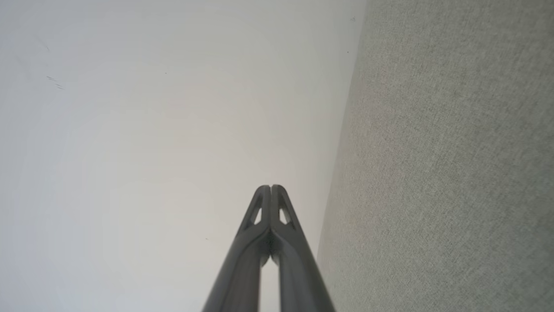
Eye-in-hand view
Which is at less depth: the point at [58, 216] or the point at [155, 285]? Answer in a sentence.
That would be the point at [58, 216].
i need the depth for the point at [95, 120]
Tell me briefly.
About 579 mm from the camera.
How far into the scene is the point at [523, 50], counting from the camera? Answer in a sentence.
I'd say 118 mm.
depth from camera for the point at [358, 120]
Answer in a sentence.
The camera is 323 mm from the point at [358, 120].
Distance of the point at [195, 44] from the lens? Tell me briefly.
523 mm, roughly.
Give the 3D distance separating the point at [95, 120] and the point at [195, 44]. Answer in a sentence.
My estimate is 313 mm.
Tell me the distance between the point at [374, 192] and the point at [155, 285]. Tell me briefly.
roughly 874 mm
